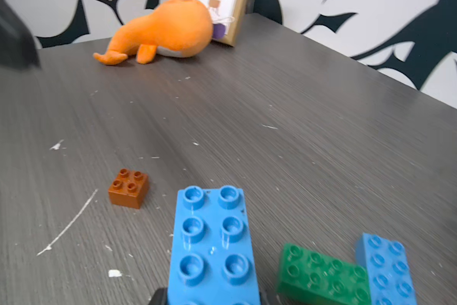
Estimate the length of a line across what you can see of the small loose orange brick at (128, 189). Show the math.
Real size ~ 3.6 cm
Opposite edges: (125, 206), (132, 170)
Size in pixels = sqrt((132 - 125)**2 + (206 - 170)**2) = 37 px
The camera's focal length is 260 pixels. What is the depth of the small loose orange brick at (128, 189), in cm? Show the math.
Distance from the camera = focal length * real size / size in pixels = 260 * 3.6 / 37 = 25.3 cm
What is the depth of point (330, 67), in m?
0.556
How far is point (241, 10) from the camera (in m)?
0.584
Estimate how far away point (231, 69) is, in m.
0.520
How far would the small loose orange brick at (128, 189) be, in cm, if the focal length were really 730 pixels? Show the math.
Distance from the camera = focal length * real size / size in pixels = 730 * 3.6 / 37 = 71.0 cm
